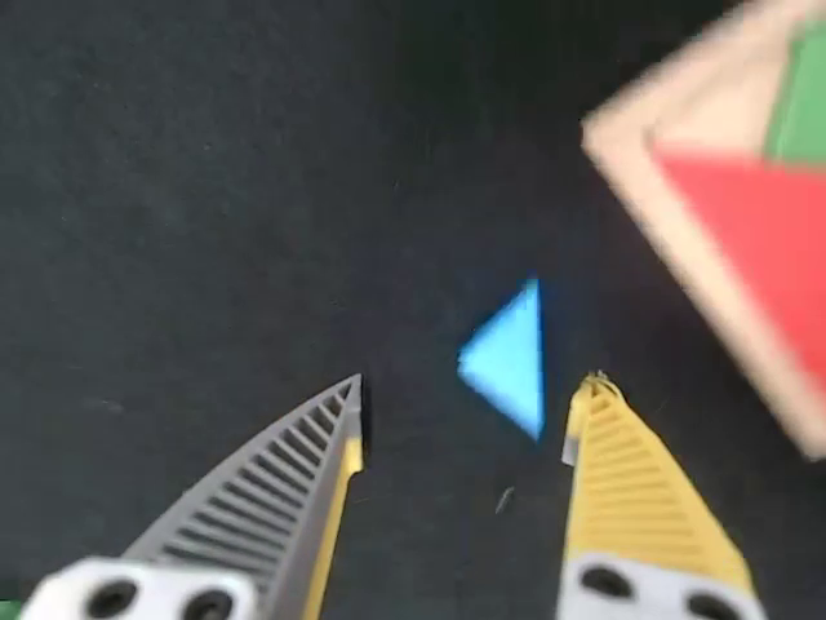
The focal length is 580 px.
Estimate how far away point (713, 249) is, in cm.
17.0
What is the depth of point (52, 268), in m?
0.220
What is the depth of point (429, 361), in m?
0.200
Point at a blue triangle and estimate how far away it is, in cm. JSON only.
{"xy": [500, 362], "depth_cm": 19.4}
